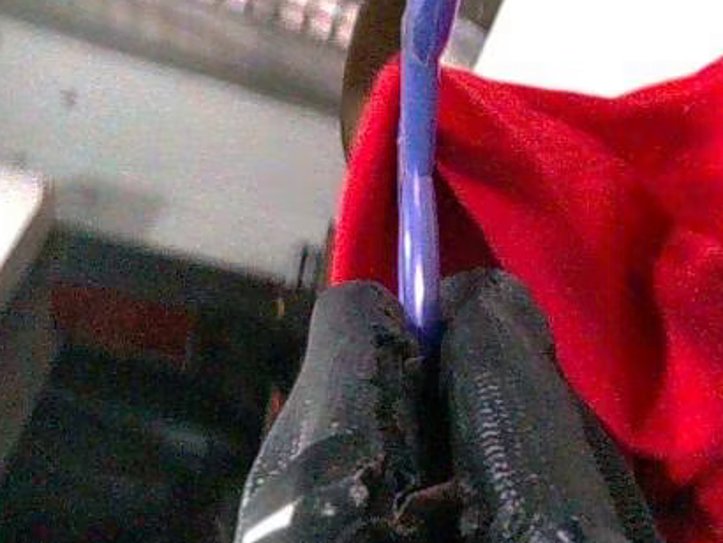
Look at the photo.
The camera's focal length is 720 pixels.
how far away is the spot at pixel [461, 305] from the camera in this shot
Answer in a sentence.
Along the camera's viewing axis, the spot at pixel [461, 305] is 8.5 cm out.
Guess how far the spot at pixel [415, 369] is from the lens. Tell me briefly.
The spot at pixel [415, 369] sits 7.9 cm from the camera.
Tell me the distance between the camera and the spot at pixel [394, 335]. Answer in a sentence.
From the lens, the spot at pixel [394, 335] is about 7.9 cm away.
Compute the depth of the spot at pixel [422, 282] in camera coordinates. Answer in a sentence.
In this image, the depth of the spot at pixel [422, 282] is roughly 9.0 cm.
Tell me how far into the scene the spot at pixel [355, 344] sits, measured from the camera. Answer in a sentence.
The camera's distance to the spot at pixel [355, 344] comes out to 7.5 cm.
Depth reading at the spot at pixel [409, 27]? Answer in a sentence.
From the viewpoint of this photo, the spot at pixel [409, 27] is 8.8 cm away.
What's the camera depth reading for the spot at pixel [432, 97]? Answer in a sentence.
Looking through the camera, the spot at pixel [432, 97] is about 9.3 cm away.
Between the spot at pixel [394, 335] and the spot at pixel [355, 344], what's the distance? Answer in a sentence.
The spot at pixel [394, 335] and the spot at pixel [355, 344] are 0.6 cm apart.
